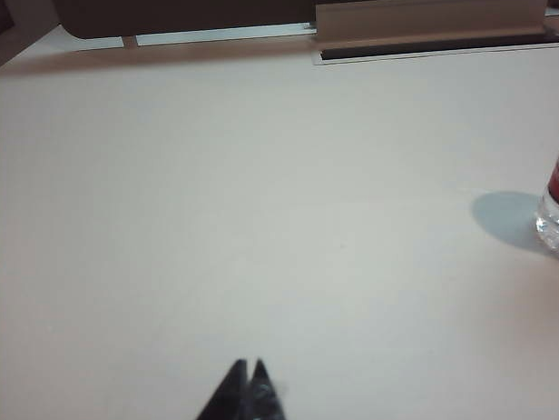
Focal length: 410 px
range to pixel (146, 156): 423 mm
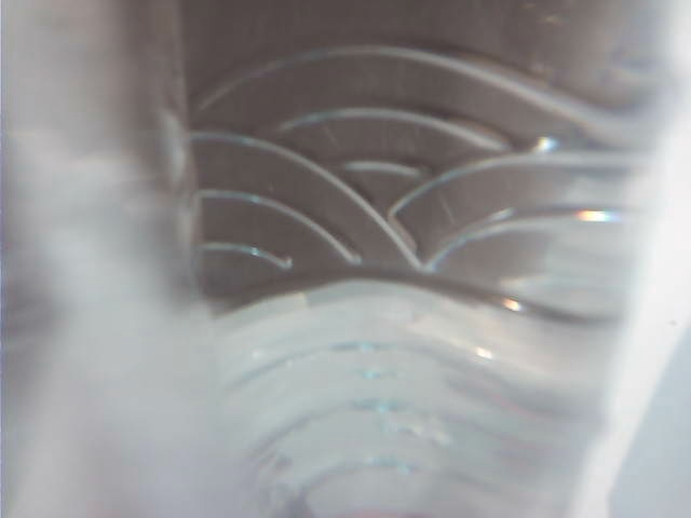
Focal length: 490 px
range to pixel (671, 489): 188 mm
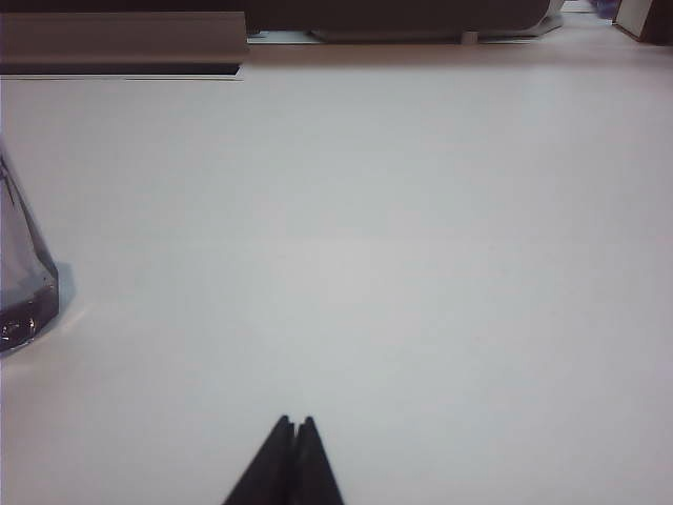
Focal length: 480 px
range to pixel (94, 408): 235 mm
